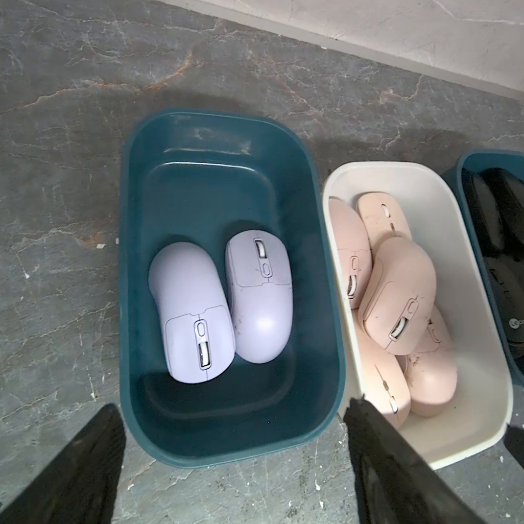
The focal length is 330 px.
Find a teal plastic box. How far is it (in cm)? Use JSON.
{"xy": [216, 172], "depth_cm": 33.3}
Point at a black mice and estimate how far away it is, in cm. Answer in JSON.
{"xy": [520, 325], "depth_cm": 32.3}
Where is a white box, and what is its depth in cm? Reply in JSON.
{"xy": [451, 435], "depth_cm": 29.2}
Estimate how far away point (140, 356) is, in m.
0.267
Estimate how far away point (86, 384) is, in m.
0.258
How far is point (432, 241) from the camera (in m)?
0.357
